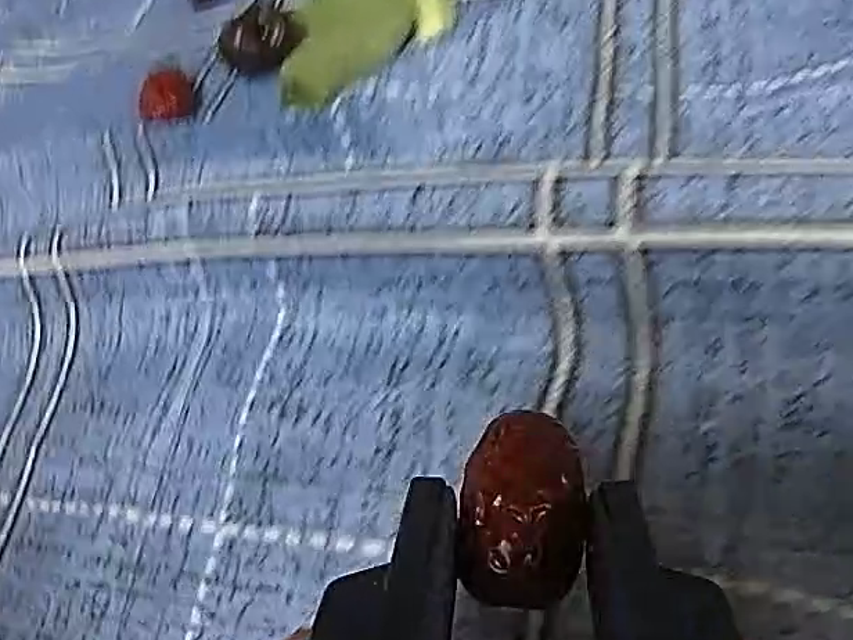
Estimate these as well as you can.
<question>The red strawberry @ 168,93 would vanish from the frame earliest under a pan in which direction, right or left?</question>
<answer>right</answer>
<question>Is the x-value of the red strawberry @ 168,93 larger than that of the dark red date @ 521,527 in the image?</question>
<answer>no</answer>
